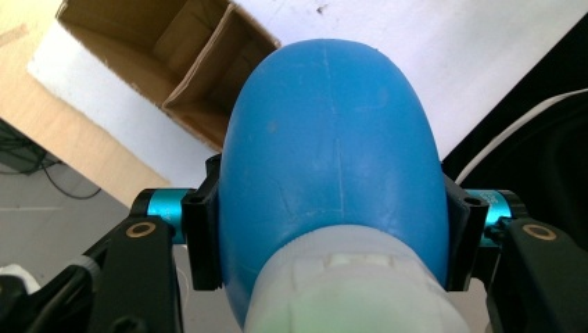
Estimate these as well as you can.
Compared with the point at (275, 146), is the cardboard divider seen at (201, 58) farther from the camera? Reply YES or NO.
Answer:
YES
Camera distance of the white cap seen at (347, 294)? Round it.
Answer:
5 cm
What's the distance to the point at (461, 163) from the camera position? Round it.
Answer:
51 cm
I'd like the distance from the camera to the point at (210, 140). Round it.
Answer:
25 cm
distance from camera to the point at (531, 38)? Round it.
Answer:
38 cm
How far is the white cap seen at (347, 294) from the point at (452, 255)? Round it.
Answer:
5 cm
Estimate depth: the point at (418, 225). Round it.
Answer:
7 cm
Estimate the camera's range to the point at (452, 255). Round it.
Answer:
8 cm
